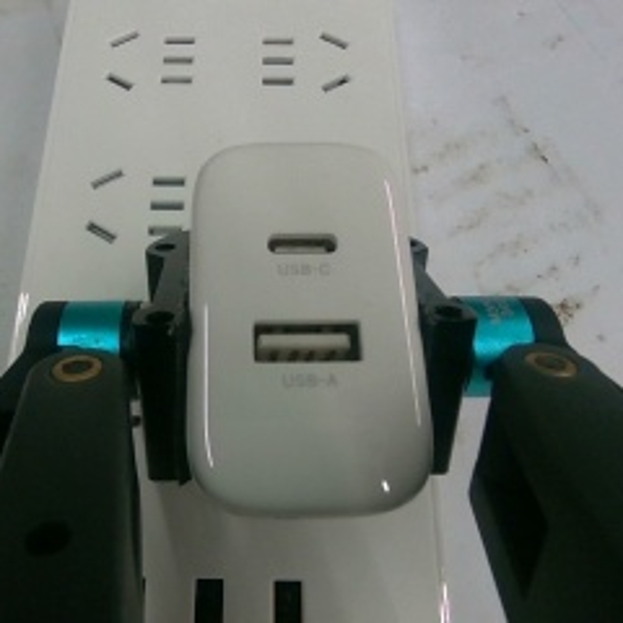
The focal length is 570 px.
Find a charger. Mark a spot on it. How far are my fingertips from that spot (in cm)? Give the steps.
Where the fingertips would meet: pixel (280, 343), depth ≈ 11.2 cm
Charger: pixel (307, 393), depth ≈ 7.3 cm
Forward = object depth - fingertip depth = 7.3 - 11.2 = -3.9 cm
Right of the fingertips ≈ 0.0 cm
Down from the fingertips ≈ 0.4 cm
Total distance = √(forward² + right² + down²) = √((-3.9)² + 0.0² + 0.4²) = 3.9 cm
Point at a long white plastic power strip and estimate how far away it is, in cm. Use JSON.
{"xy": [201, 76], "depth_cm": 14.0}
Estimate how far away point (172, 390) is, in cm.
8.2
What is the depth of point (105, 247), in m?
0.12
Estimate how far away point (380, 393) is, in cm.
7.3
